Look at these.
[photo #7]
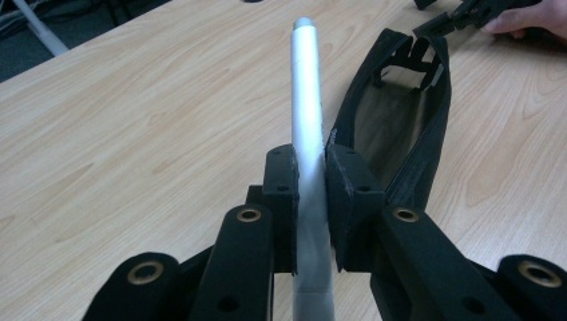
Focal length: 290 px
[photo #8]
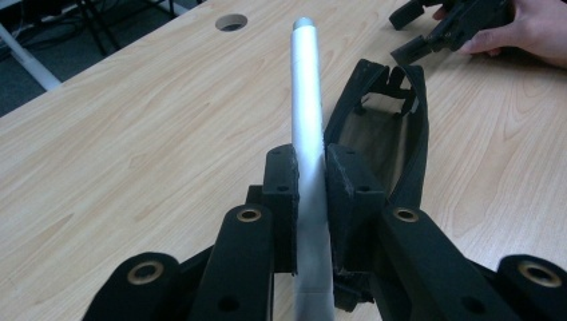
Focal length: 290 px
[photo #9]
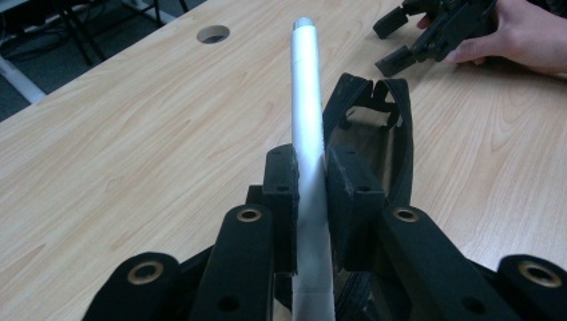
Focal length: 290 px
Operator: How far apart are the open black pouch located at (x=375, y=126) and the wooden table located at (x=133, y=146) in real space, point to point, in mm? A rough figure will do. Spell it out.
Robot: Two hundred sixty millimetres.
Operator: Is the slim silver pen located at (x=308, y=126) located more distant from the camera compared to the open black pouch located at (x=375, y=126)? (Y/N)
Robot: N.
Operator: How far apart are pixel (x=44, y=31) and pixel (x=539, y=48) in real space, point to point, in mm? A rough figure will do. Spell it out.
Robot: Two thousand one hundred forty-seven millimetres.
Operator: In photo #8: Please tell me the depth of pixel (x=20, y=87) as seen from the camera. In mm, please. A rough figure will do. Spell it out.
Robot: One thousand three hundred thirty-seven millimetres.
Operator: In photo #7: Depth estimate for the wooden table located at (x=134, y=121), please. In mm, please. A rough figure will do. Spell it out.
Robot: Three hundred four millimetres.
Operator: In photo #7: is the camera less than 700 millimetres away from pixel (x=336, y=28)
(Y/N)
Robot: Y.
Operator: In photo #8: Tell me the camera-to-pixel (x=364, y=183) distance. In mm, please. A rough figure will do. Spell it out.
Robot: Eighty millimetres.
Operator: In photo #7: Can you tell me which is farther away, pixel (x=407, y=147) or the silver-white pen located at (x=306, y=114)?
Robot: Pixel (x=407, y=147).
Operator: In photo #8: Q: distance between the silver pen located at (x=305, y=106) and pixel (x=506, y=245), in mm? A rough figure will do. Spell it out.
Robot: Two hundred twenty-one millimetres.
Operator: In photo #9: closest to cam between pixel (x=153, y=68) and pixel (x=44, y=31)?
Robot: Pixel (x=153, y=68).
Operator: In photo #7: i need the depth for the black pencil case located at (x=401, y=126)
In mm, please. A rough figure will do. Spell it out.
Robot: Two hundred eighty-four millimetres.
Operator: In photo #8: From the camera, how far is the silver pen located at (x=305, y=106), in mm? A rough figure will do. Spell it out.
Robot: One hundred fourteen millimetres.
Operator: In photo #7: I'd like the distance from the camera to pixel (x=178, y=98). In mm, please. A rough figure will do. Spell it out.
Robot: Three hundred twenty millimetres.
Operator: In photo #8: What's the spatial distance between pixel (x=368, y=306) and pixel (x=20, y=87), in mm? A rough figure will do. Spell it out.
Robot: One thousand seven hundred sixty-four millimetres.
